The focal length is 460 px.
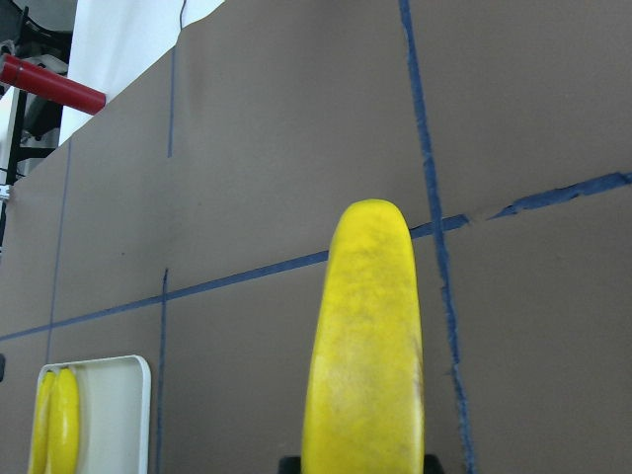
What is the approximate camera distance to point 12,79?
102.1 centimetres

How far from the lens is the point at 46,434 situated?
2.324ft

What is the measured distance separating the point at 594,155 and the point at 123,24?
1178 mm

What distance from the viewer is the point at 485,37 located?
1.186 feet

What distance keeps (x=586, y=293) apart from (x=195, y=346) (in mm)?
419

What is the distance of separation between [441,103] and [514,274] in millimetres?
154

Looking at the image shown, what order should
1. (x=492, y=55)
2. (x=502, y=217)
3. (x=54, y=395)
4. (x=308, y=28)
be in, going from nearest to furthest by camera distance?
(x=502, y=217) → (x=492, y=55) → (x=308, y=28) → (x=54, y=395)

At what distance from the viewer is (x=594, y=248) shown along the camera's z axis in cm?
28.5

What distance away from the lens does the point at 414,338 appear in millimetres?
135

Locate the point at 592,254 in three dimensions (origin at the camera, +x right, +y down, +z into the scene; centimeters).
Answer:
(17.2, 1.2, 28.6)

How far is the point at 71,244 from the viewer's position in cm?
86.4

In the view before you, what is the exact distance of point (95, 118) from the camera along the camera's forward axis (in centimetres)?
89.7

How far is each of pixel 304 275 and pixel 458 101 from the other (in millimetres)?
209

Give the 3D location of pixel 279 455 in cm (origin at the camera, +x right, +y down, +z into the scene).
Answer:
(-3.5, 20.6, 42.6)

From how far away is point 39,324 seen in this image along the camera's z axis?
0.90 metres

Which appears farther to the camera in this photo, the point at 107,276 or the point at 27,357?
the point at 27,357

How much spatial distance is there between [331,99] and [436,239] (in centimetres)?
19.4

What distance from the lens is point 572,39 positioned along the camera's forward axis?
31.7 cm

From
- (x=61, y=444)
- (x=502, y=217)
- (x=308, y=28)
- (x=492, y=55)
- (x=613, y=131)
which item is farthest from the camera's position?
(x=61, y=444)

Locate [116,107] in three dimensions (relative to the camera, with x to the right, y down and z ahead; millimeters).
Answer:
(-369, -236, 837)

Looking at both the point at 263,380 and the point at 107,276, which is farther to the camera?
the point at 107,276

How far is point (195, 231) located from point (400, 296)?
484 mm
